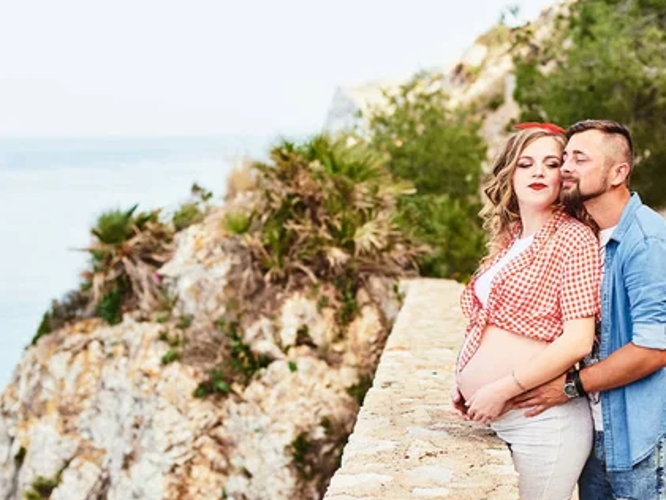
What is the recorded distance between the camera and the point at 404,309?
381 inches

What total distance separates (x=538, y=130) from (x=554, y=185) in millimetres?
259

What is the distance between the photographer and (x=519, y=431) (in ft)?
11.7

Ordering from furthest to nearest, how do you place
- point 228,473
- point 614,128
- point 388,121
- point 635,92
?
1. point 388,121
2. point 635,92
3. point 228,473
4. point 614,128

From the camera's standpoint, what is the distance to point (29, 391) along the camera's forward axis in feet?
42.5

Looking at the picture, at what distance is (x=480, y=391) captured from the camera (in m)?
3.54

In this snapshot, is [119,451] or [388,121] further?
[388,121]

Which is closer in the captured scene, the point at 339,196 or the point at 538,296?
the point at 538,296

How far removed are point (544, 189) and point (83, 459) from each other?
32.5 ft

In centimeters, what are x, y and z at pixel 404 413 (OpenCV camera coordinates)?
(46, 106, 539)

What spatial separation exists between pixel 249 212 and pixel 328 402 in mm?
3201

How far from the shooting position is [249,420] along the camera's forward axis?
34.3ft

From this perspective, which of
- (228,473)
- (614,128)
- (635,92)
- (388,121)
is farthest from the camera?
(388,121)

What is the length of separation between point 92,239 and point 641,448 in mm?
10891

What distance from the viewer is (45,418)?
1223cm

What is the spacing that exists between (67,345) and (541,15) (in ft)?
73.8

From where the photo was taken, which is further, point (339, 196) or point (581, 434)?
point (339, 196)

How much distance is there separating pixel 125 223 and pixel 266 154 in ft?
8.08

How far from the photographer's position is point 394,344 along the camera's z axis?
310 inches

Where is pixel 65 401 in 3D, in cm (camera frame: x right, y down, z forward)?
(-385, 218, 1229)

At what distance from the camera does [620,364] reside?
3.12m

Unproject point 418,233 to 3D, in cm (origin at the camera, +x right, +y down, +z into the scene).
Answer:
(128, -25, 1251)

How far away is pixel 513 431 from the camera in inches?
142
